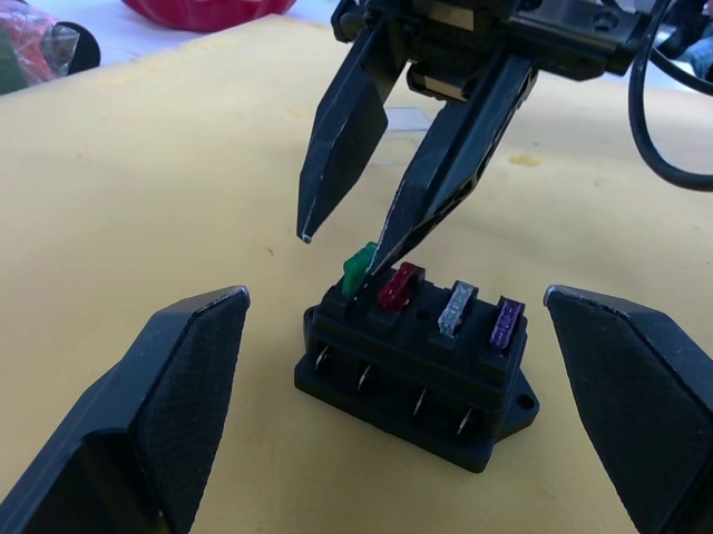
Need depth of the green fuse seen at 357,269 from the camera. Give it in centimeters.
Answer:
13.8 centimeters.
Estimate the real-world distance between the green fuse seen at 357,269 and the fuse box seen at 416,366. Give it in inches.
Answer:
1.4 inches.
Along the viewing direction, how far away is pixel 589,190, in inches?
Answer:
10.5 inches.
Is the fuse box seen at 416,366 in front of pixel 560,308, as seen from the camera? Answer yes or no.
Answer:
No.
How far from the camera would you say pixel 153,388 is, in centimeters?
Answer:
6.2 centimeters.
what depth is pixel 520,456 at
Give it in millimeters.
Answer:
134 millimeters.
